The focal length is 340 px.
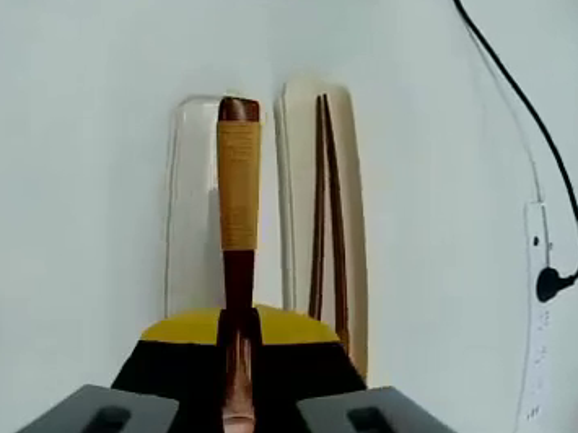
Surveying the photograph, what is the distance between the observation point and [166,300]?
0.22m

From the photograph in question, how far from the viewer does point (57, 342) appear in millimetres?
194

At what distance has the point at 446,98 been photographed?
0.30 metres

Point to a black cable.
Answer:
(513,83)

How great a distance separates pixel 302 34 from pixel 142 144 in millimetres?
163

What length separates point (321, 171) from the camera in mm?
243

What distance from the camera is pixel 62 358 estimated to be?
0.634 feet

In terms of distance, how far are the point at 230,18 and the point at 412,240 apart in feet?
0.78

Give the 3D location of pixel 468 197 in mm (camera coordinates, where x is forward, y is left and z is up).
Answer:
(289, -167, 10)

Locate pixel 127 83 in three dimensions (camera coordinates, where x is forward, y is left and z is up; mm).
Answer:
(223, 120, 98)

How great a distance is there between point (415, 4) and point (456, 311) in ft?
1.02

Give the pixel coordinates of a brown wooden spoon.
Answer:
[238,181]

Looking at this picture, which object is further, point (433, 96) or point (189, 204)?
point (433, 96)

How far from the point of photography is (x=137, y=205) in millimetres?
218

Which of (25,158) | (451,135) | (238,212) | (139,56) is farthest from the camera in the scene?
(451,135)

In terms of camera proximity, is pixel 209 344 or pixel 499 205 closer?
pixel 209 344

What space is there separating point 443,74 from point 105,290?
13.89 inches

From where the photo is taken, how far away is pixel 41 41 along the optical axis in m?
0.21

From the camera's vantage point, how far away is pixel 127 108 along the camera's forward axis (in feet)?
0.73
